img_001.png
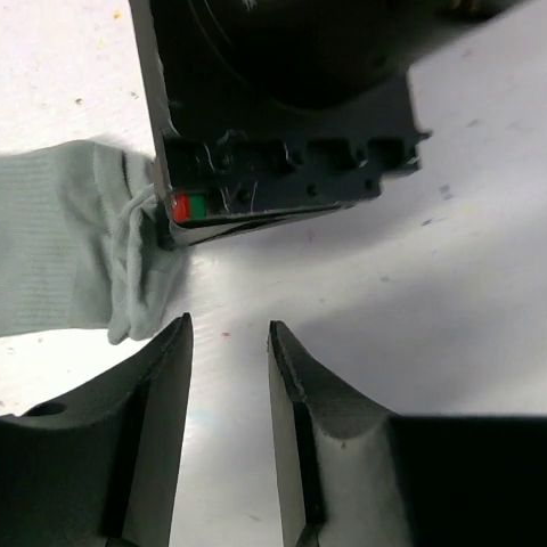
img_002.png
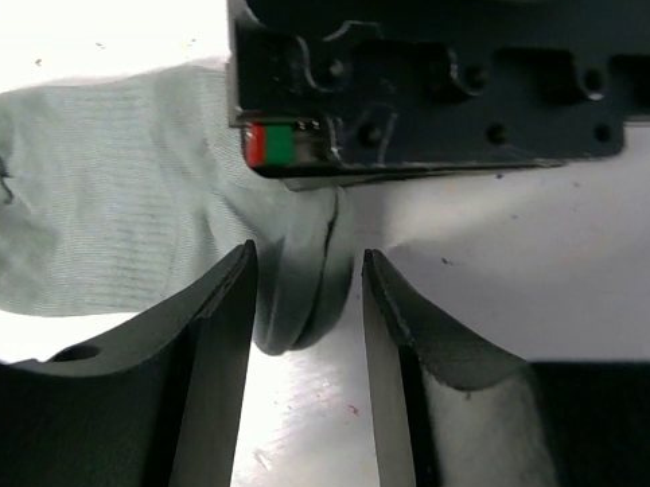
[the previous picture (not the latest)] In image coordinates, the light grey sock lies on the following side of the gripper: left.
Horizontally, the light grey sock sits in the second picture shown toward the left.
